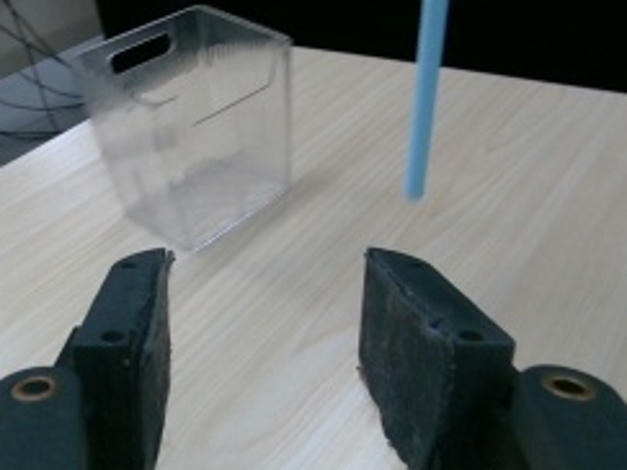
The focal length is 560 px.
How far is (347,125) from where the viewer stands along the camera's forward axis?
0.476m

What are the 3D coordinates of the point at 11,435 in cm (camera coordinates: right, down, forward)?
(-3.2, 2.2, 5.5)

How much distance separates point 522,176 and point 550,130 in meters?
0.071

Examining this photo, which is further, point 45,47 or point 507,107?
point 45,47

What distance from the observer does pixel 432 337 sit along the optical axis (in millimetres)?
79

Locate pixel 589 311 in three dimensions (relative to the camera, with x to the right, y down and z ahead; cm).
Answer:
(13.7, 3.9, 30.7)

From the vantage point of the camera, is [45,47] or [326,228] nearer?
[326,228]

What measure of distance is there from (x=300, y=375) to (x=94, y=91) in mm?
198

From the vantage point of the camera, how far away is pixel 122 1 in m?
1.285

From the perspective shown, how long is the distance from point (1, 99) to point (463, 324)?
2233 millimetres

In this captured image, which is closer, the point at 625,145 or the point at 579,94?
the point at 625,145

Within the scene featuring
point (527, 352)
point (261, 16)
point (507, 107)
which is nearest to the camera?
point (527, 352)

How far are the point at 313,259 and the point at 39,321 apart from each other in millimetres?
166

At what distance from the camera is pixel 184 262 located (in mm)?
344

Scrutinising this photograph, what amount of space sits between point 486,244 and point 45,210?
30.5 cm

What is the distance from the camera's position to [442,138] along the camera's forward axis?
1.478 ft

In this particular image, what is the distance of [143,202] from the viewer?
0.351 m

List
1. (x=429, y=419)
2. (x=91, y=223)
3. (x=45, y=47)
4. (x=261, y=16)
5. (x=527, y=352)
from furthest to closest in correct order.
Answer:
(x=45, y=47), (x=261, y=16), (x=91, y=223), (x=527, y=352), (x=429, y=419)

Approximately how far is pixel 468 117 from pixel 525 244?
0.160m

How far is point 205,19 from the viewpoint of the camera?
0.375 m

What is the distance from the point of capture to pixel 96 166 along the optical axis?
44.4 cm

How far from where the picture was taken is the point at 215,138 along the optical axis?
0.323m

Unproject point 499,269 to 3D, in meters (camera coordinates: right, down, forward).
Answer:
(0.101, 0.020, 0.333)
